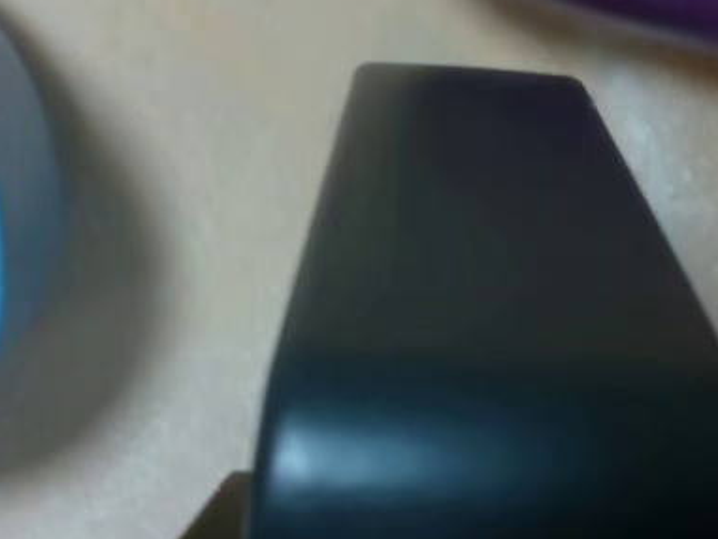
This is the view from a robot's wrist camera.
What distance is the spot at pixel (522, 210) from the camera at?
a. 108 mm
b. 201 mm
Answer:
a
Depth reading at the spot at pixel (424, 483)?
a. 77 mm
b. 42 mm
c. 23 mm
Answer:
a
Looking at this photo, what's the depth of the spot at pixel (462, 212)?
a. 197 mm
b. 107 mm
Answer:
b
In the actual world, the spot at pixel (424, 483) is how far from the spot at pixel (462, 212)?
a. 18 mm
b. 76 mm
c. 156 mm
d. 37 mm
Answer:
d
